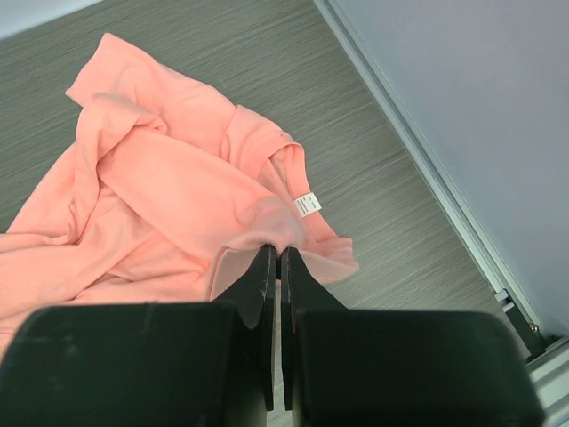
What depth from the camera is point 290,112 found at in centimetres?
48.0

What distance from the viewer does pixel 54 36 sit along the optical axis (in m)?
0.495

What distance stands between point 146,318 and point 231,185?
1.369 feet

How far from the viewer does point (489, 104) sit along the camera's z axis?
379mm

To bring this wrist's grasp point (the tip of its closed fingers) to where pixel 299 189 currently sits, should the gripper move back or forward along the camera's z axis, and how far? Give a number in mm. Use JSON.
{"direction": "forward", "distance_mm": 305}

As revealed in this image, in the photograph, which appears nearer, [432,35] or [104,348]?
[104,348]

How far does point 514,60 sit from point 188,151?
36.7 cm

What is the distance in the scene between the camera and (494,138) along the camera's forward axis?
0.393 m

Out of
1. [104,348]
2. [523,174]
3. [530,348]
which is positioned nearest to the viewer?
[104,348]

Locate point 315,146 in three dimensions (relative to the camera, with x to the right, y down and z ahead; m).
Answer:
(0.040, -0.090, 0.471)

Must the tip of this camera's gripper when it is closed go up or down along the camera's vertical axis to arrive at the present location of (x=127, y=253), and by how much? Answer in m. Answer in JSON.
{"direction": "down", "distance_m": 0.033}

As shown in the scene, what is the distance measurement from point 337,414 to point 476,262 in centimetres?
48.5

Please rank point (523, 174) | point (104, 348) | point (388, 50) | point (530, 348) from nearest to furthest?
point (104, 348) → point (523, 174) → point (530, 348) → point (388, 50)

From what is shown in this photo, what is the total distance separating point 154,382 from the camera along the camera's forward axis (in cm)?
3.0

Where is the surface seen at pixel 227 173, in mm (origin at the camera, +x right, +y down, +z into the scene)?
(-74, -49, 440)

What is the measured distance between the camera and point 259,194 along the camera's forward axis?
0.439 meters

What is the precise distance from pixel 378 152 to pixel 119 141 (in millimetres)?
333

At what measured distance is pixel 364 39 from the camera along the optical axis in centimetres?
52.2

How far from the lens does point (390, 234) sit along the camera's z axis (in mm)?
448

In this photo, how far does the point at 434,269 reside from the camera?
0.440 m

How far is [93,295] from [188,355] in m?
0.438

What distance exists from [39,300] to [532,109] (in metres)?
0.581

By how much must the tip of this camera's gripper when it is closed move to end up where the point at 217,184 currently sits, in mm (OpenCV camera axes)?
(-86, -55, 301)

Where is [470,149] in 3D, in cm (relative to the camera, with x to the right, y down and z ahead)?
(23.3, -8.0, 43.6)

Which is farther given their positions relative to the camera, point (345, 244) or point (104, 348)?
point (345, 244)

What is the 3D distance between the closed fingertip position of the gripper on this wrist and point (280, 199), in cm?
29.1

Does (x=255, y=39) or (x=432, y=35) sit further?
(x=255, y=39)
